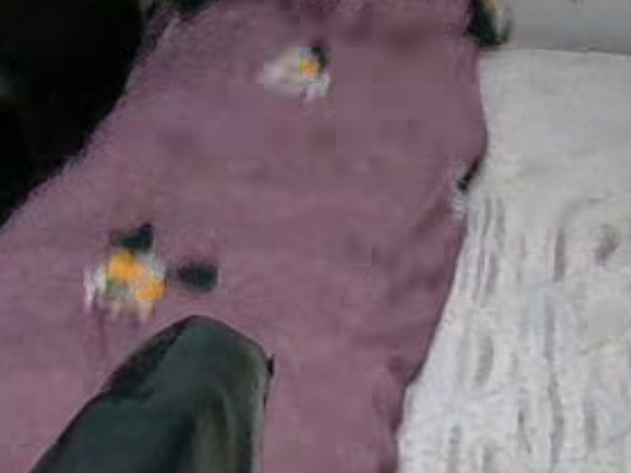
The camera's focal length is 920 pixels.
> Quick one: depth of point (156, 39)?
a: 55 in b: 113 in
a
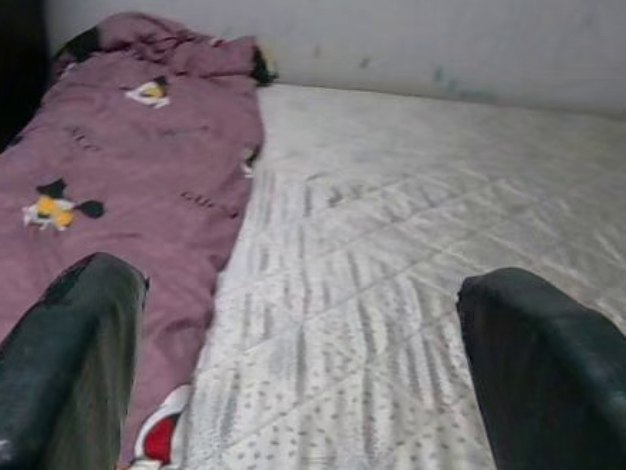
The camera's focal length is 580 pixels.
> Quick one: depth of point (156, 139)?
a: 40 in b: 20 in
a
